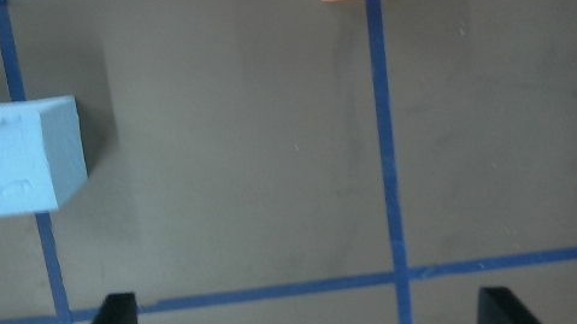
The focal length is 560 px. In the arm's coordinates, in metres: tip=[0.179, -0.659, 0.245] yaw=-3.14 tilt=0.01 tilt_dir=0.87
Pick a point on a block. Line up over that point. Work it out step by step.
Block: pixel (15, 154)
Spot straight below the gripper: (283, 139)
Gap right in the picture: about -0.167 m
Gap up in the picture: about 0.006 m (measured in the arm's xy plane; from this camera angle, the point appears below the landing spot)
Picture right, in the arm's axes = (cos(yaw), sin(yaw)) = (cos(-3.14), sin(-3.14)) = (-1.000, -0.002)
Picture up, in the arm's axes = (-sin(yaw), cos(yaw)) = (0.002, -1.000)
Move = gap right * picture right + gap up * picture up = -0.167 * (-1.000, -0.002) + 0.006 * (0.002, -1.000) = (0.167, -0.006) m
New position = tip + move = (0.179, -0.659) + (0.167, -0.006) = (0.346, -0.665) m
Distance to move = sqrt(0.167^2 + (-0.006)^2) = 0.167 m
Lined up to begin with (within 0.02 m)? 0.167 >= 0.02, so no
